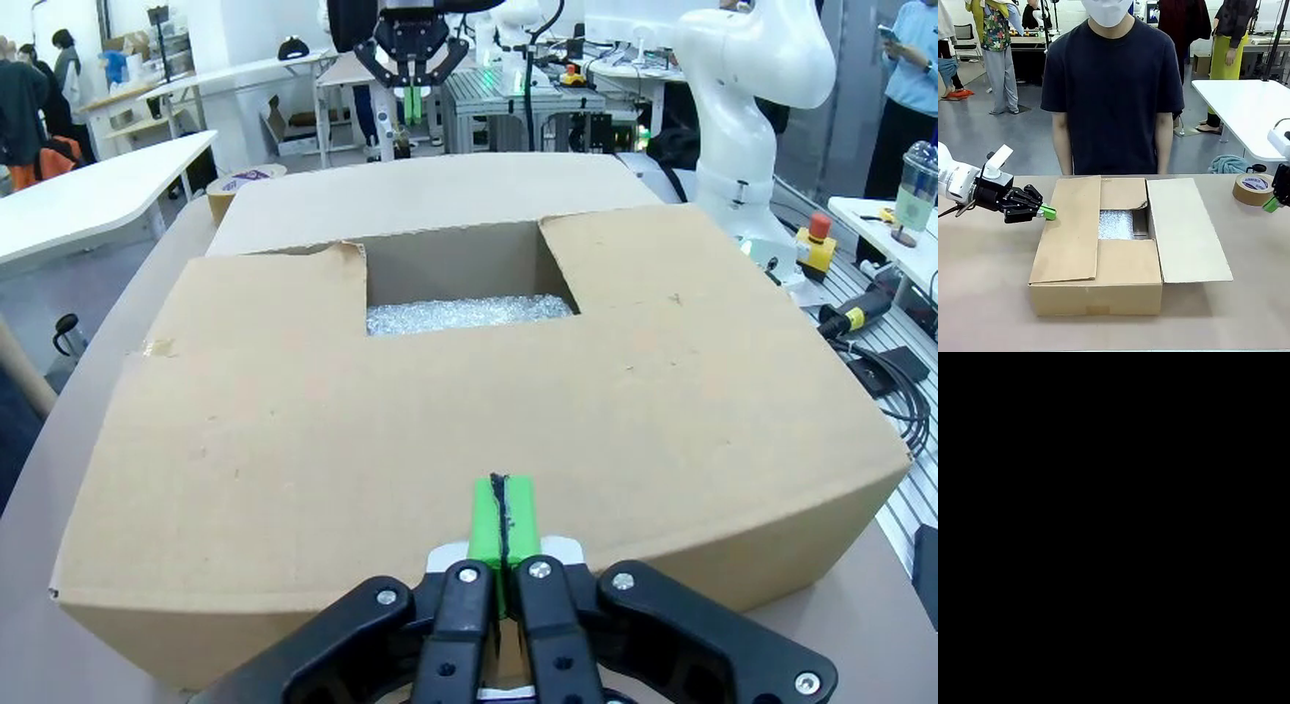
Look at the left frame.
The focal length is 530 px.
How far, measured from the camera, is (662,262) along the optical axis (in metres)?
0.29

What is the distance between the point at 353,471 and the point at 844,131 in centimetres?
365.6

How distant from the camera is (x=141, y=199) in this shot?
0.82 m

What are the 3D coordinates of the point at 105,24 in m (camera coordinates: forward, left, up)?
(3.682, 3.696, 3.409)

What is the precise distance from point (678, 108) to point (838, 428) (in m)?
2.49

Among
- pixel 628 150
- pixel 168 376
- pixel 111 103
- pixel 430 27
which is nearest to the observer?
pixel 168 376

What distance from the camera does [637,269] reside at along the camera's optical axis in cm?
28.5

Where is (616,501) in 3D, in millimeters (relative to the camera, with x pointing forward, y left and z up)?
(167, -49, -47)

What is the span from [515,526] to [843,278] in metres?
0.92

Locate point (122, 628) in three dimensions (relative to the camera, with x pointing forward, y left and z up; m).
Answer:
(0.147, 0.126, -0.099)

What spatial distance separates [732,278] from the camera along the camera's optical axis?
275 millimetres

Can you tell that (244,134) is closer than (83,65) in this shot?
Yes

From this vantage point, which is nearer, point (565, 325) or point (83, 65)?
point (565, 325)

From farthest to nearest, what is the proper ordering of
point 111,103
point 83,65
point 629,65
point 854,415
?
point 83,65 → point 111,103 → point 629,65 → point 854,415

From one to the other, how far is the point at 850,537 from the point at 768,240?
58.6cm

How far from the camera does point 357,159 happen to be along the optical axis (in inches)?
150.63

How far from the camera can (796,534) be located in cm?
16.9

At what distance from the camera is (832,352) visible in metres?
0.22

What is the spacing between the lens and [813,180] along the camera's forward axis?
2983mm

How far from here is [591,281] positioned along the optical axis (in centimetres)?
27.5

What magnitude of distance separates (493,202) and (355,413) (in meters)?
0.22

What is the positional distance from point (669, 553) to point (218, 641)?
15.6 centimetres

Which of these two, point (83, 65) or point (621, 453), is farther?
point (83, 65)
